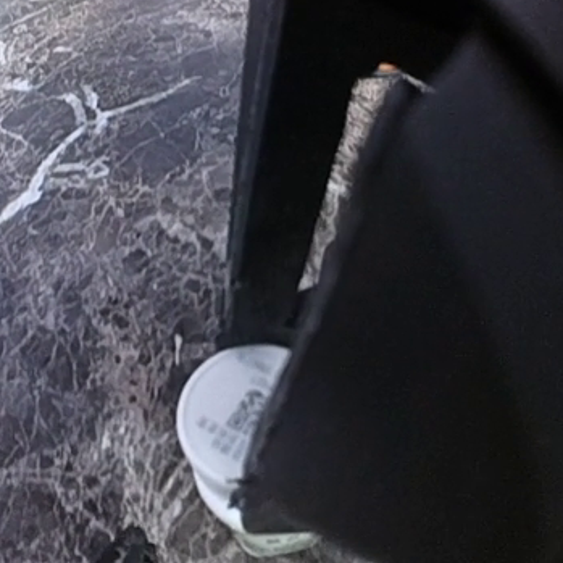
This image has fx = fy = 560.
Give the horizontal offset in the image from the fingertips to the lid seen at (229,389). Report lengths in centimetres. left: 1.2
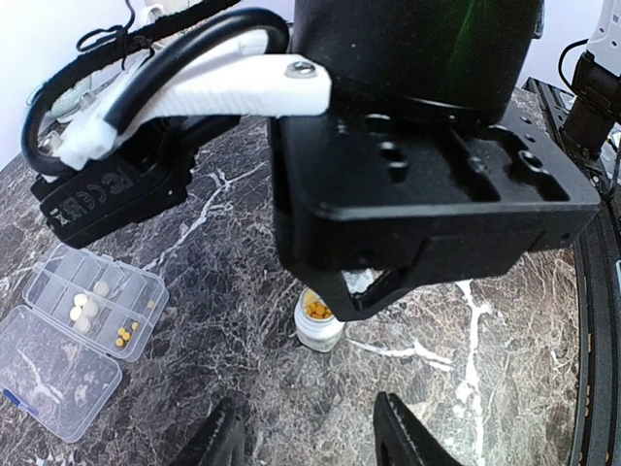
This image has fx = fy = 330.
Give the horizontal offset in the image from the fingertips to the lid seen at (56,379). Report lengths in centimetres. left: 18.4
